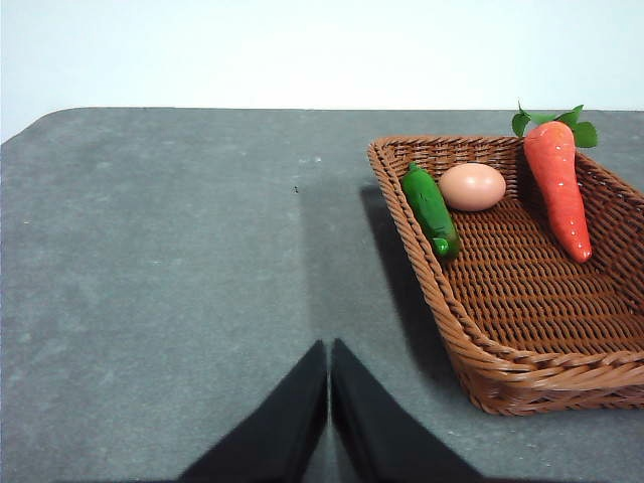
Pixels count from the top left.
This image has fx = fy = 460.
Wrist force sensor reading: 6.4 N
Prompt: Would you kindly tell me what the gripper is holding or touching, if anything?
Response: The gripper does not appear to be holding or touching anything.

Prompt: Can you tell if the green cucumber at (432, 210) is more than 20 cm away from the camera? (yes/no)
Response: yes

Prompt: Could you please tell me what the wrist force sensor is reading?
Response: 6.4 N

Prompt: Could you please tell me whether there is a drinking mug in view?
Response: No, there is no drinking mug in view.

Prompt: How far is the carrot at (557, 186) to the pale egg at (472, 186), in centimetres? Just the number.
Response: 7

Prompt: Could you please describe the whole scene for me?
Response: A brown woven basket sits on the right side of a dark grey tabletop, with a green vegetable, a pale pinkish egg-shaped item and a red-orange carrot-like item with green leaves inside it. The rest of the table is mostly empty, and the dark, blurry tips of the gripper appear at the bottom. The background behind the table is plain and pale.

